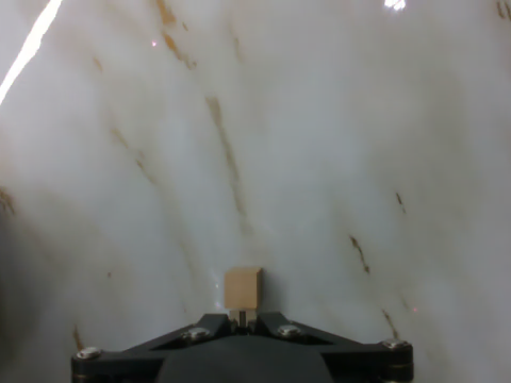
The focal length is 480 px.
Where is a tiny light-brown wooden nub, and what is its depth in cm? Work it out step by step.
Location: (242, 278)
Opposite edges: (225, 288), (261, 288)
Apparent span = 261 - 225 = 36 px
Actual span ~ 2.0 cm
Depth = focal length * actual span / apparent span = 480 * 2.0 / 36 = 26.7 cm
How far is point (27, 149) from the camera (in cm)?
30.3
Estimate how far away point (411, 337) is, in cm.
26.6
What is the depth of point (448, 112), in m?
0.260
